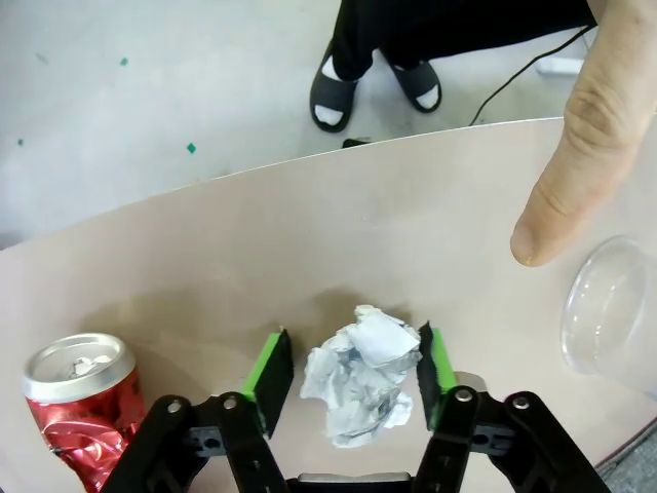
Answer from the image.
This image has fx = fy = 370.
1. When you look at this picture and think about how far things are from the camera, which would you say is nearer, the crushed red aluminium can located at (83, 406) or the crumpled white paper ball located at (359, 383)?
crushed red aluminium can
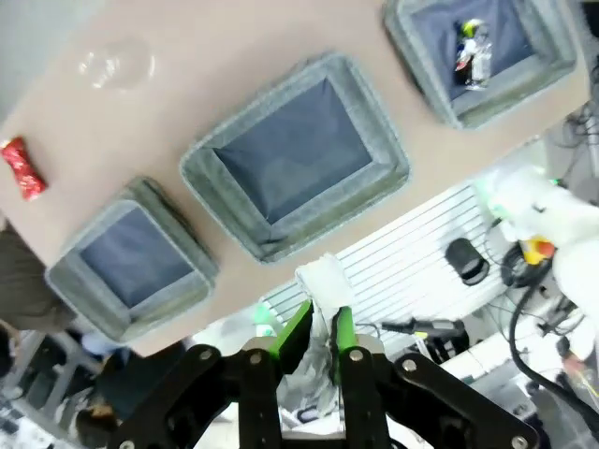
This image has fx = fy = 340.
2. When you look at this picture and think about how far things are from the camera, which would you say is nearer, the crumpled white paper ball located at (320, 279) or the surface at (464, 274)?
crumpled white paper ball located at (320, 279)
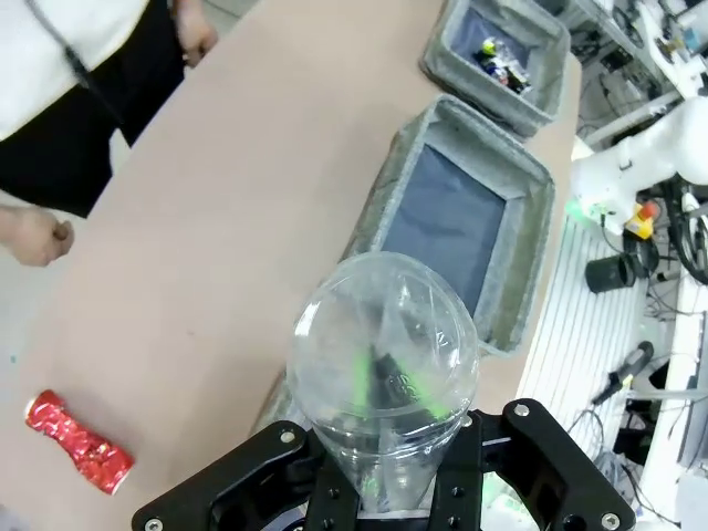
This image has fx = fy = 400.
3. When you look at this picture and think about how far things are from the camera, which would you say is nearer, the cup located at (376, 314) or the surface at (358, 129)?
cup located at (376, 314)
